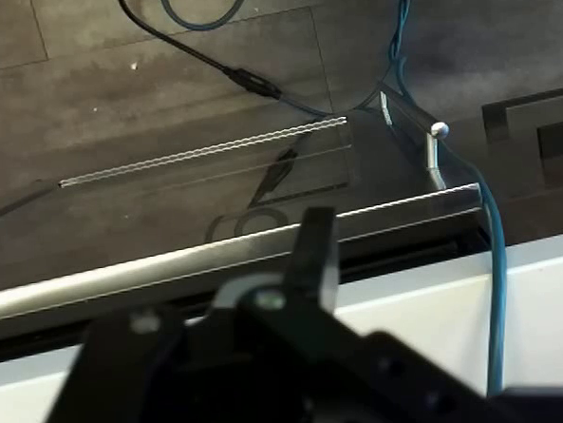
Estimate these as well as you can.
Given point 271,144 and point 366,218, return the one closer to the camera. -> Going with point 366,218.
What's the z-distance of point 436,57 from the camera? -> Roughly 1.170 m from the viewpoint.
Point 366,218 to point 500,78, how far? -> My estimate is 0.823 m.
Q: distance between point 68,327 and point 241,9? -> Estimated: 0.822 m.
distance from point 436,57 to point 271,144? -> Straight line: 0.342 m.
Under 0.8 m from the camera, point 500,78? -> no
